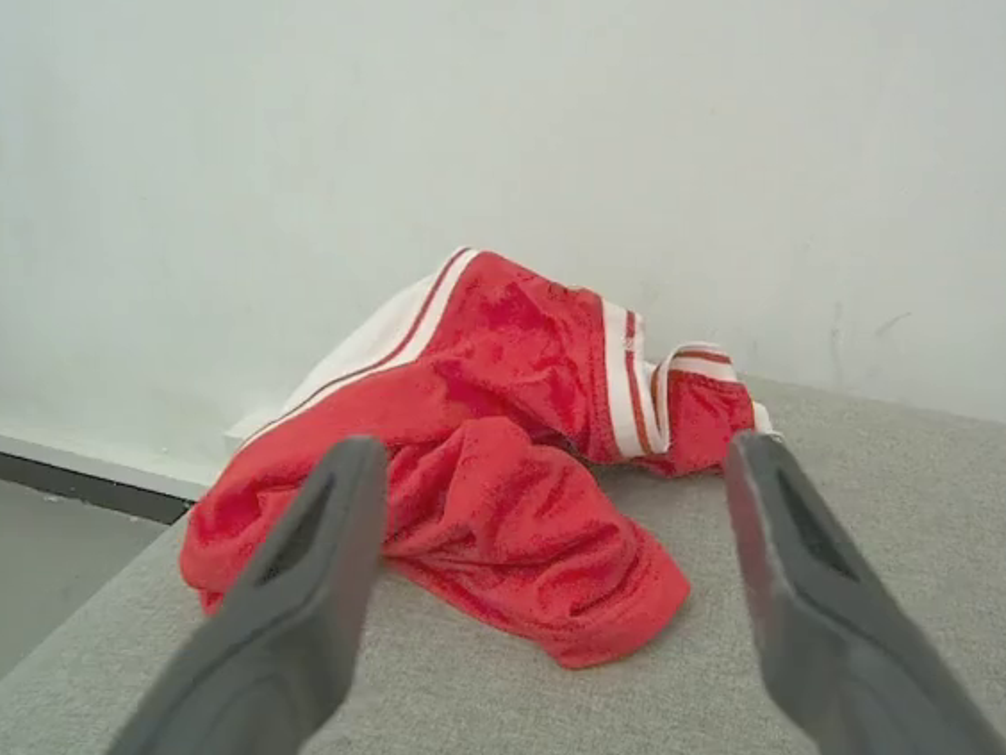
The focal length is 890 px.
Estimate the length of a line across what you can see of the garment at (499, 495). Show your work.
Actual size ≈ 18.3 cm
Edge pixels: (290, 398), (689, 584)
Apparent size = √((689 - 290)² + (584 - 398)²) = 440 px
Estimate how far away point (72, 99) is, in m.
0.76
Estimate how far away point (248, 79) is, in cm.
70.4
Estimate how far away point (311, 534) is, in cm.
8.8
